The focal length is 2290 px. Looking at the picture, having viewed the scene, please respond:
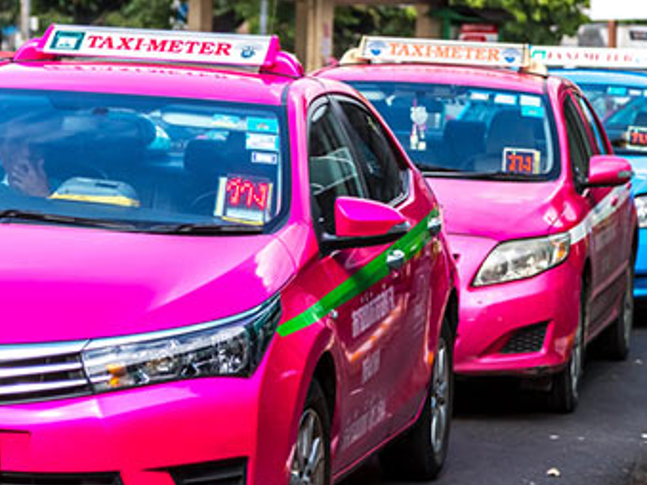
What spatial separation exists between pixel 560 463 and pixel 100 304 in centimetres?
390

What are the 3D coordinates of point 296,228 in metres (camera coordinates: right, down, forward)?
(-0.09, -0.05, 7.28)

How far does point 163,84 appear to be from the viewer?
7.92 m

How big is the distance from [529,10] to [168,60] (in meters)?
44.5

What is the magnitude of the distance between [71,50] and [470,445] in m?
2.96

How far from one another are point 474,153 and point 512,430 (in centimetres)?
176

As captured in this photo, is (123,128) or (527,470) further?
(527,470)

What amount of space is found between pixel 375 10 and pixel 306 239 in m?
41.4

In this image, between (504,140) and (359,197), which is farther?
(504,140)

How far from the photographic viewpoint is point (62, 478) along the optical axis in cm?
636

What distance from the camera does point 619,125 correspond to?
16.0m

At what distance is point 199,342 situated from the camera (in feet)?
21.3

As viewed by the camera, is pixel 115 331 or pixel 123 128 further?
pixel 123 128

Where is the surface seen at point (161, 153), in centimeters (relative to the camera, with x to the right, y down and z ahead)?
(-54, -30, 760)

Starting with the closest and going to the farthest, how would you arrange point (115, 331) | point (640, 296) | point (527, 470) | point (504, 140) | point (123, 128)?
point (115, 331) < point (123, 128) < point (527, 470) < point (504, 140) < point (640, 296)

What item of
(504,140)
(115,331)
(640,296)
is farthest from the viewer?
(640,296)

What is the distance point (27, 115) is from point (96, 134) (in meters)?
0.28

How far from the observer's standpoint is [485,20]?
2763 cm

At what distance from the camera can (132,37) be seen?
8.48 meters

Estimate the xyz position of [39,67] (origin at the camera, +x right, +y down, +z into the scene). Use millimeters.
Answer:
(-1014, -623, 8141)

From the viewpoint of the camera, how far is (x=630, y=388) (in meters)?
12.5

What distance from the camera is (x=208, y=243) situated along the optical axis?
705 centimetres

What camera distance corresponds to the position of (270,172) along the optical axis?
753 cm
